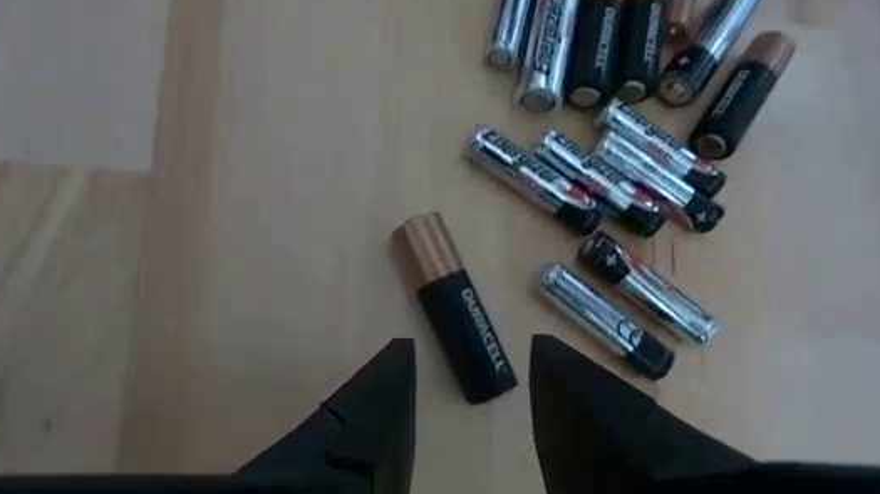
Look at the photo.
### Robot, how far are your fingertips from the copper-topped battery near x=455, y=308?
2.8 centimetres.

